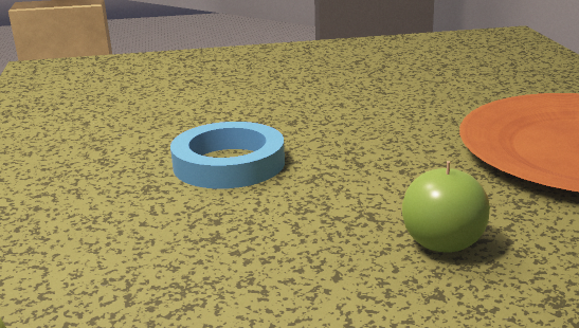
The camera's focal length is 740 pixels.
From where the picture was taken, point column 310, row 201 is about 664 millimeters away.
Point column 366, row 85 has a depth from the camera of 955 millimeters.
From the viewpoint of this photo, point column 474, row 223 is 545 millimeters away.
In this photo, of point column 341, row 226 and point column 577, row 102, the one closer to the camera is point column 341, row 226.
The distance separating point column 112, row 96 and point column 414, row 213 is roughly 517 millimeters.
